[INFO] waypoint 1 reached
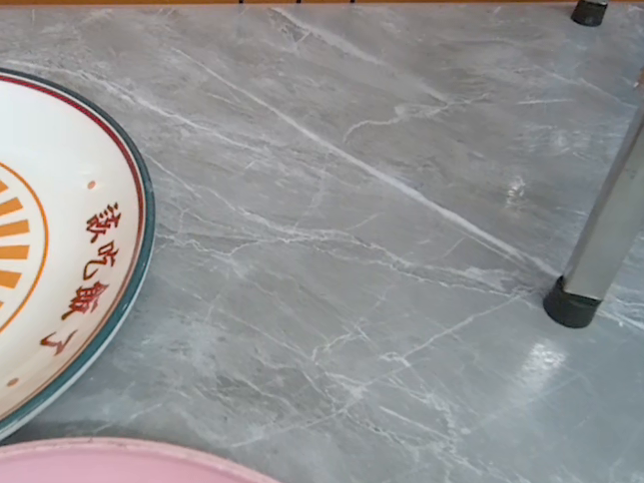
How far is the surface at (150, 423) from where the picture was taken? approx. 0.199 meters
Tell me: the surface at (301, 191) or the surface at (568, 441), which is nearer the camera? the surface at (568, 441)
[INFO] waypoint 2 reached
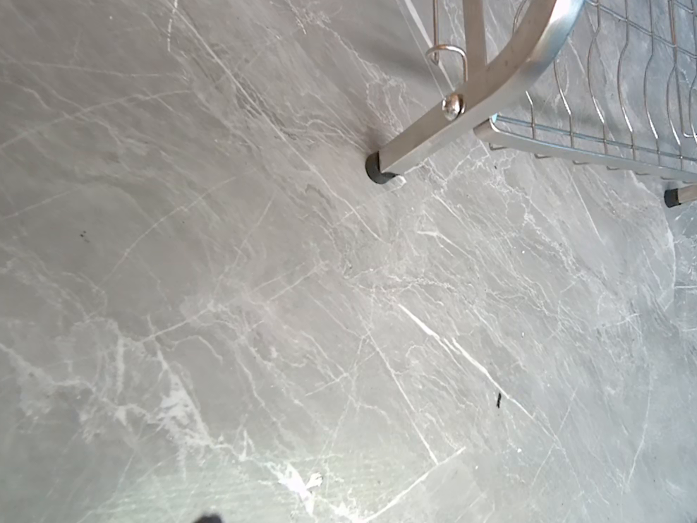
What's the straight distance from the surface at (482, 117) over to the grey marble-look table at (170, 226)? approx. 0.136 meters
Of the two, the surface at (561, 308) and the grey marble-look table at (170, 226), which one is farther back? the surface at (561, 308)
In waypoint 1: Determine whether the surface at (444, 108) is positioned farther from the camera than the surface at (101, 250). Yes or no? yes
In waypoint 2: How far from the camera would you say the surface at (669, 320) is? approx. 0.375 meters
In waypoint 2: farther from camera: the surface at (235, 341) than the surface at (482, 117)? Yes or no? yes
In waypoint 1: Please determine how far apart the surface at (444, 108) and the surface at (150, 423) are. approx. 0.213 meters
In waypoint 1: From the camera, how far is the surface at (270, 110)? approx. 0.328 meters
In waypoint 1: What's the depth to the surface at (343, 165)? approx. 0.304 meters
